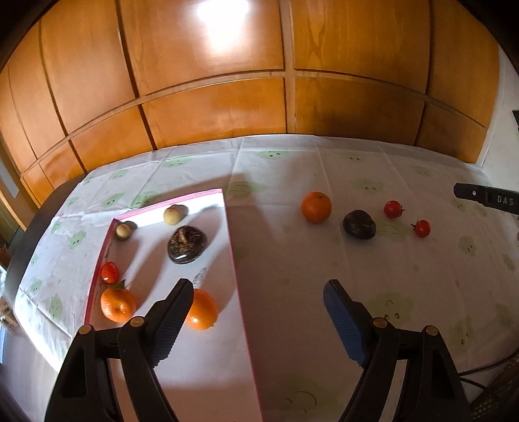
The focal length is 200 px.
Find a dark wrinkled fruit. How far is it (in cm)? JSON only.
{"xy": [187, 244], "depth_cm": 21.0}
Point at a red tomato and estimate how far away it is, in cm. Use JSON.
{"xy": [109, 272], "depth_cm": 19.6}
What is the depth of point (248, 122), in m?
0.436
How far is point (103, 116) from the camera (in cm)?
39.1
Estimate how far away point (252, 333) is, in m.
0.166
